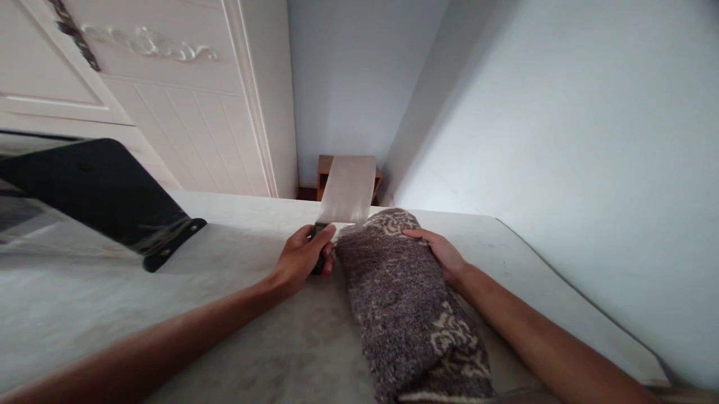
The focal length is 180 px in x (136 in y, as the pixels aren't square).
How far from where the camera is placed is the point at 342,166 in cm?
32.6

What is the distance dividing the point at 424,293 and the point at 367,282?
71mm

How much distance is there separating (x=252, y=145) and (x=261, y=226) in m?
0.635

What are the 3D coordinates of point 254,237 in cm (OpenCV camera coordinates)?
(-19.1, 8.6, 32.7)

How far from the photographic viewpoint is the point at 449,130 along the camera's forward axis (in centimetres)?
73.6

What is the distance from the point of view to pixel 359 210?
281 millimetres

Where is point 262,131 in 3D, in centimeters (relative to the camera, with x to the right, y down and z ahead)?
(-39.4, -39.5, 72.9)

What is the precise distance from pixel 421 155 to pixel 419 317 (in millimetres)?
968

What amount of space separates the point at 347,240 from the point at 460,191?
0.591 m

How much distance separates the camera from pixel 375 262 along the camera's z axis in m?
0.245

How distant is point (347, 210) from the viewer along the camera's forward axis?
0.285 metres

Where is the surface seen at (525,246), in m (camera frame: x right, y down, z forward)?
(0.410, 0.141, 0.424)

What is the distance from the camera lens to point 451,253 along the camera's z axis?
0.263 m

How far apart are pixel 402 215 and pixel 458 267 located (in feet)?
0.432

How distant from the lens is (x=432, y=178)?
2.753 feet

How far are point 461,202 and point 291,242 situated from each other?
66.7 cm

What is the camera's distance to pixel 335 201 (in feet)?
0.978

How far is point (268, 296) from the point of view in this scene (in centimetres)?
20.3
